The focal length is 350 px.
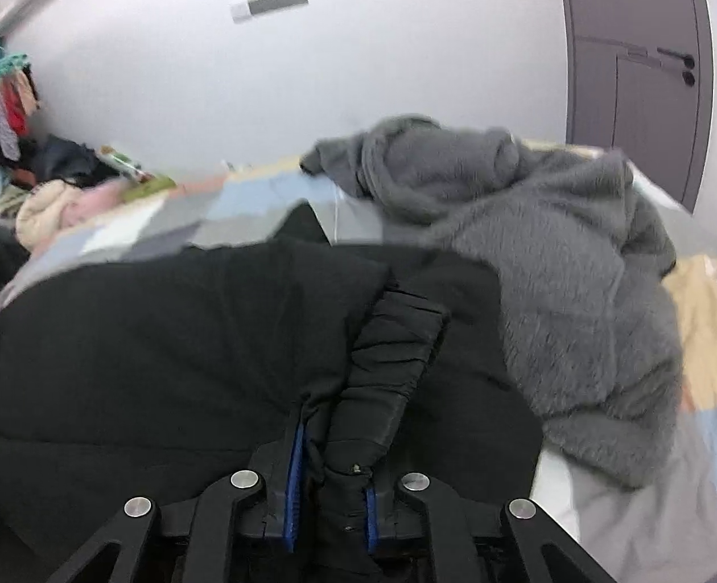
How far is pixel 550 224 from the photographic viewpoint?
263 millimetres

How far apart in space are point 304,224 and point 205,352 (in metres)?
0.239

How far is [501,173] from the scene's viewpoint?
1.283 feet

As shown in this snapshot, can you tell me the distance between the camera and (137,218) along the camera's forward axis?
26.55 inches

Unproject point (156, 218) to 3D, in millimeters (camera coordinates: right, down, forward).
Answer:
(-430, -168, 654)

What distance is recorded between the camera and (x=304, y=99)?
143.1 centimetres

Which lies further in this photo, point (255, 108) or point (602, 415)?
point (255, 108)

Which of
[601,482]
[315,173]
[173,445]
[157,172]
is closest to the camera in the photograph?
[173,445]

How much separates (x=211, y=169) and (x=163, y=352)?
173.9 cm

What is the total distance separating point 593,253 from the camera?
0.236 metres

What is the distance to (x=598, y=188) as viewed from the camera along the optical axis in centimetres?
29.8

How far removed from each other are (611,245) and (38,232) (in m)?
1.981

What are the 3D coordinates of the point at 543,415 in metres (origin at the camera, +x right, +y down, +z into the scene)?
(0.128, 0.081, 0.204)

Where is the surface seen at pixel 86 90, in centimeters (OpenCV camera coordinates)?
(-137.1, -111.2, 118.5)

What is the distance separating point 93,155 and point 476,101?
1.962 metres

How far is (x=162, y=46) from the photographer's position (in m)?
1.157

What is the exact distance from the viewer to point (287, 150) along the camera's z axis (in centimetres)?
158.3

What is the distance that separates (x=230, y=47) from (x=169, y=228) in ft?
3.923

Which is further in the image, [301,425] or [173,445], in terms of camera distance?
[173,445]

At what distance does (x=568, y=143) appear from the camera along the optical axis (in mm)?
1508

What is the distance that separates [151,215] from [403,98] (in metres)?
1.254

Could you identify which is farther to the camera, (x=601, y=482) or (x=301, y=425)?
(x=601, y=482)

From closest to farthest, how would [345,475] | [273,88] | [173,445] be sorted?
[345,475]
[173,445]
[273,88]
